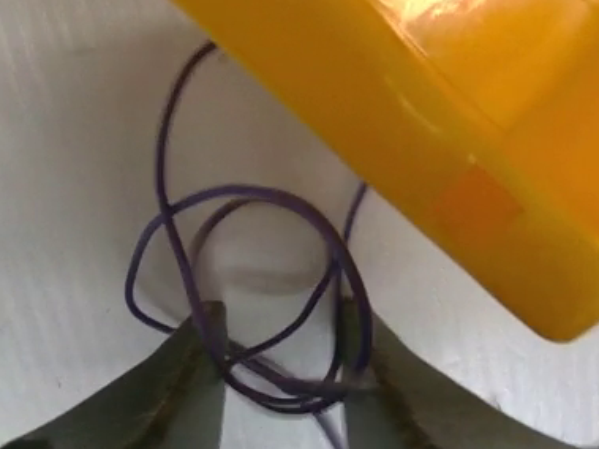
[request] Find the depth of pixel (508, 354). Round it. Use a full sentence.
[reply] In camera coordinates, pixel (508, 354) has a depth of 16 centimeters.
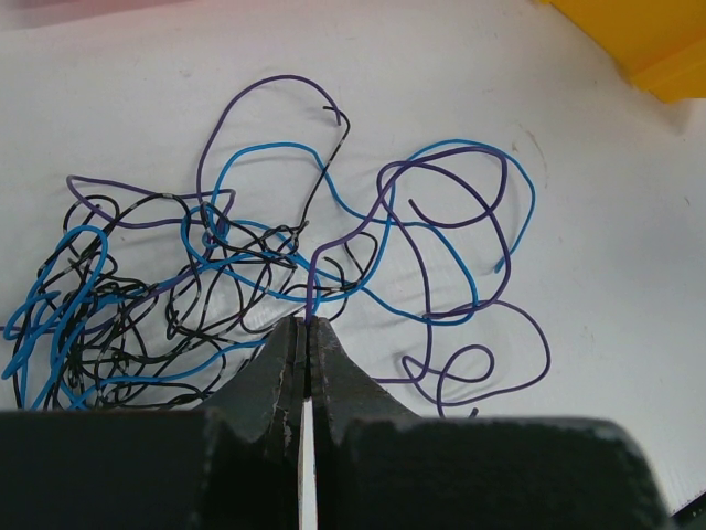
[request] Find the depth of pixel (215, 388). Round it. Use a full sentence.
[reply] In camera coordinates, pixel (215, 388) has a depth of 21 centimeters.
